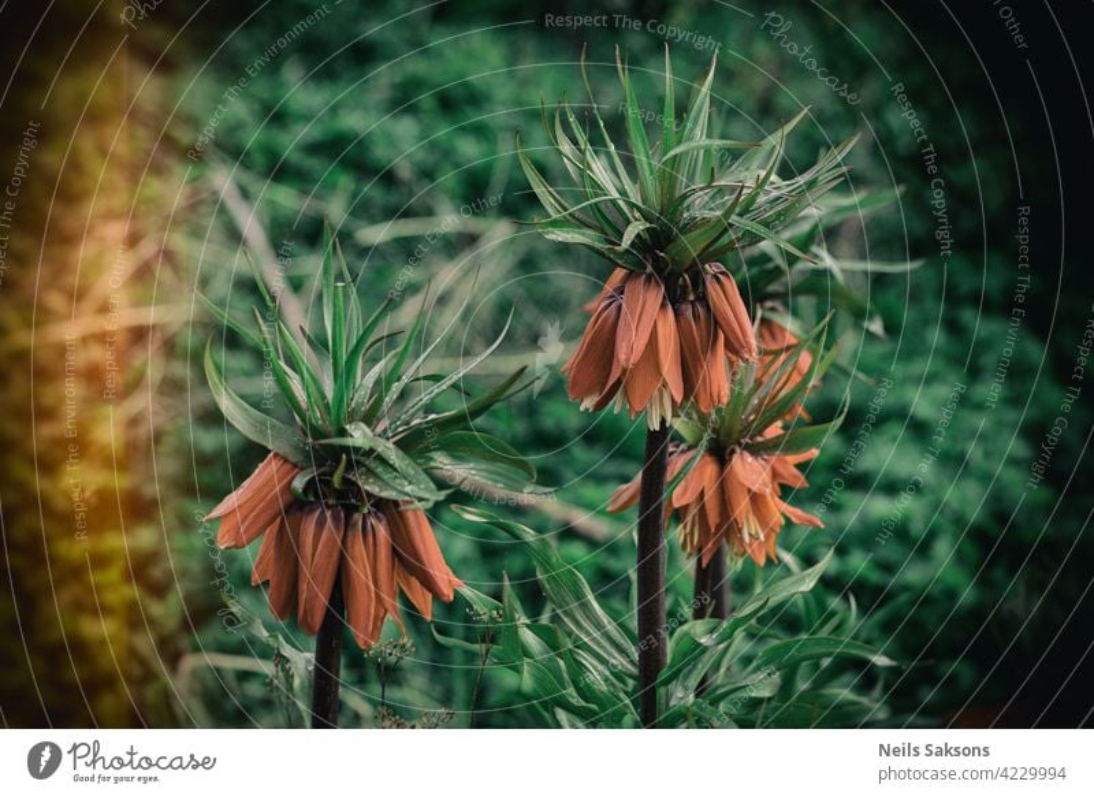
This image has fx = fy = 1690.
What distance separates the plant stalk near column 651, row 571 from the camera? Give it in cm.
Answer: Depth: 119.0 cm.
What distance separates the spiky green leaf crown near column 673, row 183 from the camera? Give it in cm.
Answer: Depth: 111.9 cm.
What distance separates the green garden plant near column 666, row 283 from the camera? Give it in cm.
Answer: Depth: 113.6 cm.
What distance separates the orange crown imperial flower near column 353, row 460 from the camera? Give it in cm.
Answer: Depth: 109.4 cm.
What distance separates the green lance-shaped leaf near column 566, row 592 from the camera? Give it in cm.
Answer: Depth: 125.9 cm.
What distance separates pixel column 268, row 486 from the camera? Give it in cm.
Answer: Depth: 110.6 cm.
